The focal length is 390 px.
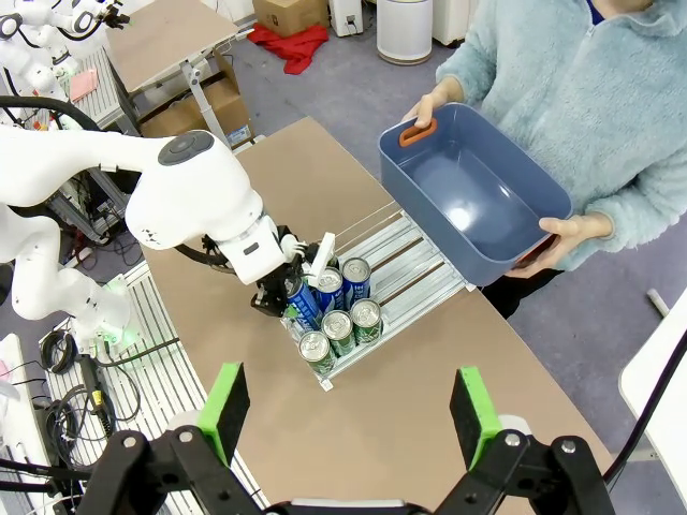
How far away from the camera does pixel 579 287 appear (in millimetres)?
1677

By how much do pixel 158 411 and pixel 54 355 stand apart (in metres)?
0.45

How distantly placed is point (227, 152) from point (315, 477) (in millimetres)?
585

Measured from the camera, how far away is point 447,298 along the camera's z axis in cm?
78.2

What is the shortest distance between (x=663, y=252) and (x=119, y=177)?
3.27 meters

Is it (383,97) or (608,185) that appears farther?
(383,97)

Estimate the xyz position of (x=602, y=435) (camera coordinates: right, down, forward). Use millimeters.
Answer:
(1188, 767, 1356)

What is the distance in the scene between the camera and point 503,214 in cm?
61.4

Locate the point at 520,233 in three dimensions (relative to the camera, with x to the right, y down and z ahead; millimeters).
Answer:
(294, -56, 591)

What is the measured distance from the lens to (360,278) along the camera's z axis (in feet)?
2.19

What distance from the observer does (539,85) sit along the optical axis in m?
0.53

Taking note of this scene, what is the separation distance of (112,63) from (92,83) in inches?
11.99

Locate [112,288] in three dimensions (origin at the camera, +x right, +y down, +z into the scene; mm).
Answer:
(-699, 64, 1029)

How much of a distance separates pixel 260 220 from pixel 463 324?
0.48m

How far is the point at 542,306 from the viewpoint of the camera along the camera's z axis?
1659mm

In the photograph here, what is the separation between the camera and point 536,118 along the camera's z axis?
22.83 inches

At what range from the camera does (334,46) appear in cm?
265.8

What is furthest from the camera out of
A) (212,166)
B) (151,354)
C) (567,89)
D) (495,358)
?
(151,354)

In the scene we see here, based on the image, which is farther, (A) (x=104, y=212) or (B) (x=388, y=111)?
(B) (x=388, y=111)

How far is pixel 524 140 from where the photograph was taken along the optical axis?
622 mm

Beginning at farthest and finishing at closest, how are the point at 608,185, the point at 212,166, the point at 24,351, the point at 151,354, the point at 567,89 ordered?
the point at 24,351 > the point at 151,354 > the point at 608,185 > the point at 567,89 > the point at 212,166

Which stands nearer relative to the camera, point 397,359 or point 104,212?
point 397,359

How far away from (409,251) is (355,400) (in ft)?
1.11
